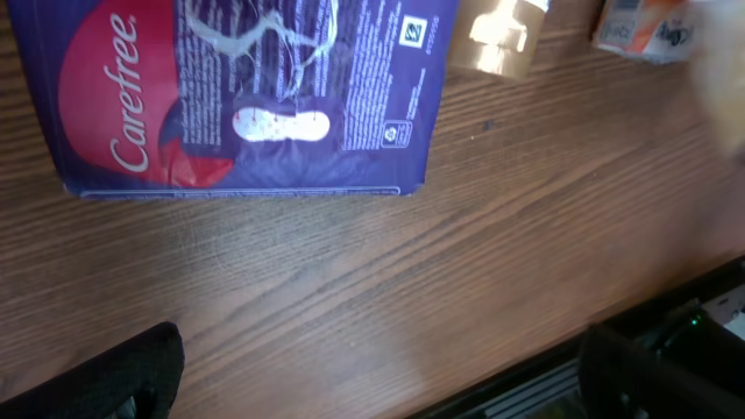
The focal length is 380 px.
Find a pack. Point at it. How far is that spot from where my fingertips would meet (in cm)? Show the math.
Where the fingertips would meet: at (369, 344), depth ≈ 9.5 cm
Pack: at (211, 98), depth ≈ 10.8 cm
Forward = object depth - fingertip depth = 10.8 - 9.5 = 1.3 cm
Right of the fingertips ≈ -4.6 cm
Down from the fingertips ≈ -6.6 cm
Total distance = √(forward² + right² + down²) = √(1.3² + (-4.6)² + (-6.6)²) = 8.1 cm
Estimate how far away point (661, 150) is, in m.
0.284
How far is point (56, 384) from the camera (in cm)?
6.1
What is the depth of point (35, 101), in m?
0.095
